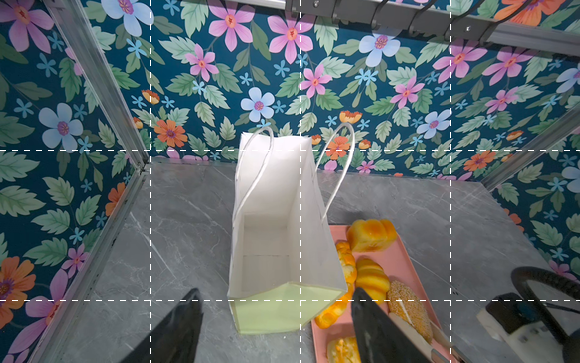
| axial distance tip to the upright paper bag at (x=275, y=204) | 12.2 in |
